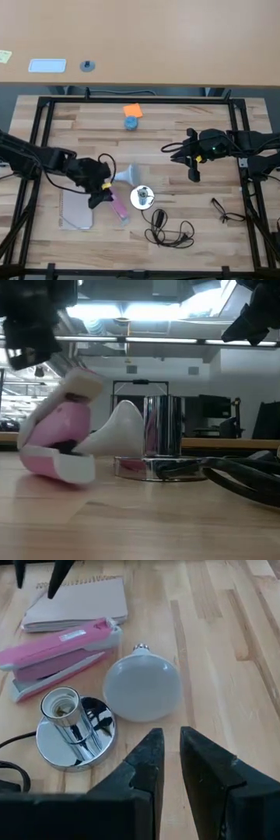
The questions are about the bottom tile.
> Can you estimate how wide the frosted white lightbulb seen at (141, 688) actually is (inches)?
Around 3.6 inches, I'd say.
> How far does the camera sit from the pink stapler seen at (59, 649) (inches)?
Roughly 12.6 inches from the viewpoint.
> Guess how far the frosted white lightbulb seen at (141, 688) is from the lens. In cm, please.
Roughly 29.9 centimeters.
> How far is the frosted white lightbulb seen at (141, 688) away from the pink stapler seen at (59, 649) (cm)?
Roughly 11.8 centimeters.
